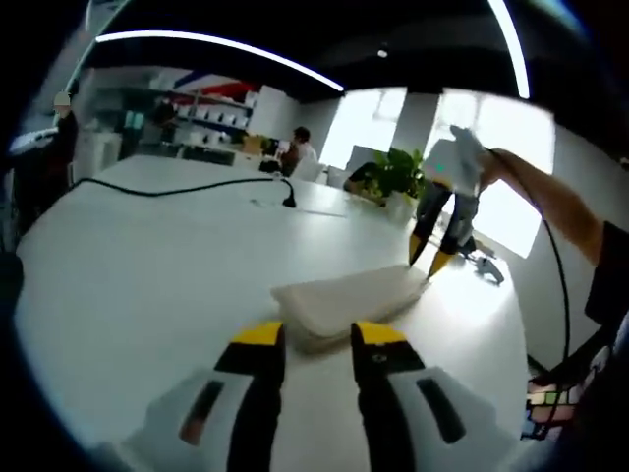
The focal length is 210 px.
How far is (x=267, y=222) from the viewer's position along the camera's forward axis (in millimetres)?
350

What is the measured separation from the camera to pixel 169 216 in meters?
0.240

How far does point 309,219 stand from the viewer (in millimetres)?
455

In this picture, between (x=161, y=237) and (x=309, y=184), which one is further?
(x=309, y=184)

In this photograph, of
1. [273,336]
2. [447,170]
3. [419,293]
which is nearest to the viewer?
[273,336]

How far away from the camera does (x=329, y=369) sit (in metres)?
0.122

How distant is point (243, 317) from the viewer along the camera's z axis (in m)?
0.143

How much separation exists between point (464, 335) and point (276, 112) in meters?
5.275

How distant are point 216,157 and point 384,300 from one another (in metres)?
3.451

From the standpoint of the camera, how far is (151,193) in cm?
27.8

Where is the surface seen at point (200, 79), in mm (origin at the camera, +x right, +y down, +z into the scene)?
(-2630, -3362, 2962)

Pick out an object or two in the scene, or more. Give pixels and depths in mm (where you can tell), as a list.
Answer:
- closed white cutlery case [344,303]: 150 mm
- table [139,286]

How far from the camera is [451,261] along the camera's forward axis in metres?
0.551

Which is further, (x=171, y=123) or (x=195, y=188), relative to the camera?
(x=171, y=123)

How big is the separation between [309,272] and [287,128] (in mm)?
5233

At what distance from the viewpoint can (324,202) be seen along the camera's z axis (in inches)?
28.42

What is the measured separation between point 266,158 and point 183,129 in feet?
7.798

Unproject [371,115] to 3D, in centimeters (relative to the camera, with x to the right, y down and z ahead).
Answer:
(88.7, -205.1, 310.4)
